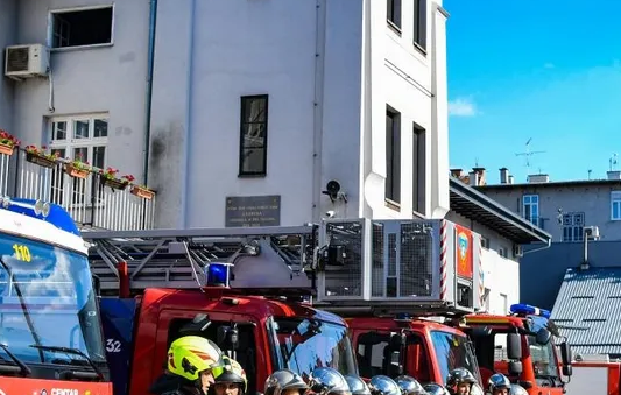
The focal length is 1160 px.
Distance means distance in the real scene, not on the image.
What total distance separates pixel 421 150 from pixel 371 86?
3.31 m

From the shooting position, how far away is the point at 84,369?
25.3 feet

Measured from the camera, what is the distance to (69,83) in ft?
76.4

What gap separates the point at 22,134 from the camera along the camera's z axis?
23.5 meters

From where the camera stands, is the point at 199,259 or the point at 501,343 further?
the point at 501,343

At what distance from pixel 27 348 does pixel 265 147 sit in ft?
48.4

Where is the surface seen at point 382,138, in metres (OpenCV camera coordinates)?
(1.35, -1.10, 21.92)

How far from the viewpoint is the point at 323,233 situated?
44.2ft

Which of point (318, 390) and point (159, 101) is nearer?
point (318, 390)

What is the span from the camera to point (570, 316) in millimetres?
53604

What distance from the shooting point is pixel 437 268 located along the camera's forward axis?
13.7 metres

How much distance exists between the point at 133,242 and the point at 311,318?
332cm

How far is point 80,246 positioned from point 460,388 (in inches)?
212

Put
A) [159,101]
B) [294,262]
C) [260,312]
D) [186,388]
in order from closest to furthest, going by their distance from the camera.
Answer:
[186,388]
[260,312]
[294,262]
[159,101]

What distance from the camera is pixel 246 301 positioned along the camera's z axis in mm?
11032

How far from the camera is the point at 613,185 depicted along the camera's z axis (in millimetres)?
73478

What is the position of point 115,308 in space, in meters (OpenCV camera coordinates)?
(-1.96, 1.12, 11.63)

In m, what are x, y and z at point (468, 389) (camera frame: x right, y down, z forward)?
(1.69, 2.05, 12.32)

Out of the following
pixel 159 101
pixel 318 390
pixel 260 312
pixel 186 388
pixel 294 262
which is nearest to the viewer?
pixel 186 388

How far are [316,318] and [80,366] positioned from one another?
427 centimetres

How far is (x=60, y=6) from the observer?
77.1ft

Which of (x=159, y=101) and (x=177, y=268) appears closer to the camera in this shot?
(x=177, y=268)

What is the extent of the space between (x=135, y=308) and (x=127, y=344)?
412mm
